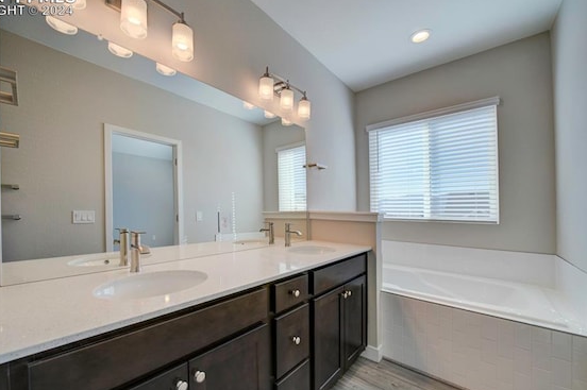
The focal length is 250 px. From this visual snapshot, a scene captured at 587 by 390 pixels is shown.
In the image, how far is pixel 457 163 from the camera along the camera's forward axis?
8.32 ft

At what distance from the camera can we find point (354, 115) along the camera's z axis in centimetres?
318

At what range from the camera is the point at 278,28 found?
2099 millimetres

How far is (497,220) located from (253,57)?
8.39ft

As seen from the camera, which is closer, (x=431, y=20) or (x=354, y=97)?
(x=431, y=20)

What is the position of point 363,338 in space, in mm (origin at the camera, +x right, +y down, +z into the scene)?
(513, 1074, 1823)

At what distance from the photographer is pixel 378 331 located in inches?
74.6

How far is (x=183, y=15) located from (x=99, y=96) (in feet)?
2.22

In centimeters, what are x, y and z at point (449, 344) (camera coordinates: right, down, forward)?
(104, 101, 167)

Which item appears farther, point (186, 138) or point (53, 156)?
point (186, 138)

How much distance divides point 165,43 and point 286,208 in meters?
1.38

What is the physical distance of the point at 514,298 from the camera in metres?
2.04

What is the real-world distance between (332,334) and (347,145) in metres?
2.15

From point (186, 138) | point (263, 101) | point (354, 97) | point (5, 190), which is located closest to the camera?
point (5, 190)

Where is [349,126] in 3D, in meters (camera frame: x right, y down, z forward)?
(0.67, -0.82, 3.07)

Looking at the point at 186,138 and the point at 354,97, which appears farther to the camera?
the point at 354,97

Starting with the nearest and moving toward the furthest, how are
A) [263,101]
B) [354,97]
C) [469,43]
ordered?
1. [263,101]
2. [469,43]
3. [354,97]

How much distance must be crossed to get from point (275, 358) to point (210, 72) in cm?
166

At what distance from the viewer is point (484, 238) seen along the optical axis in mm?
2407

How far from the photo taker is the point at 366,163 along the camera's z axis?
311 cm

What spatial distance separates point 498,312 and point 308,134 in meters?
1.91

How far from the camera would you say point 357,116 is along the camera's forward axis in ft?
10.5

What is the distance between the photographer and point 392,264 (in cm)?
284
